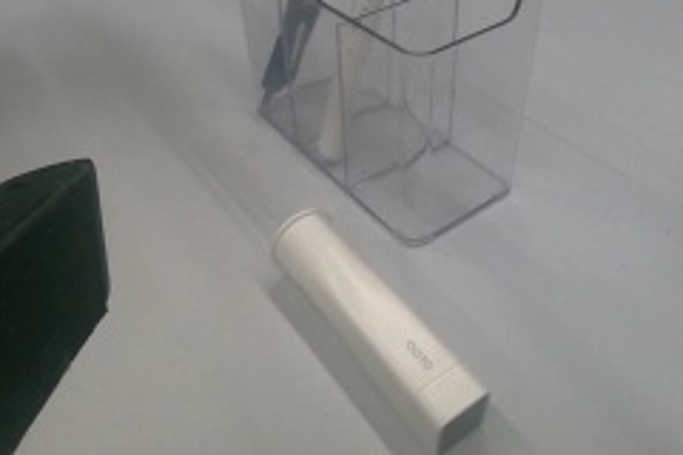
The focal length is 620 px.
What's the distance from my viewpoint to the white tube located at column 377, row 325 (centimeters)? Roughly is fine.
I'd say 19 cm.
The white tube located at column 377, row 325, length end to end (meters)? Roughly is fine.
It's 0.09 m long.
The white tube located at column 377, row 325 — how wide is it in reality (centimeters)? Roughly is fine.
Best guess: 2 cm.
